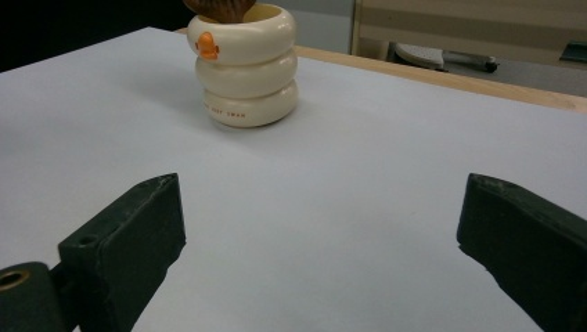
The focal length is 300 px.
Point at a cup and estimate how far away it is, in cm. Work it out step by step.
Position in the image: (244, 65)
Endpoints: (198, 77), (295, 54)
Apparent size = sqrt((295 - 198)^2 + (77 - 54)^2) = 100 px
Actual size ≈ 9.5 cm
Distance = focal length * actual size / apparent size = 300 * 9.5 / 100 = 28.5 cm
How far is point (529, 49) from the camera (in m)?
1.118
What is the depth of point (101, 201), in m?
0.237
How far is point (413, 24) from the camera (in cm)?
128.5
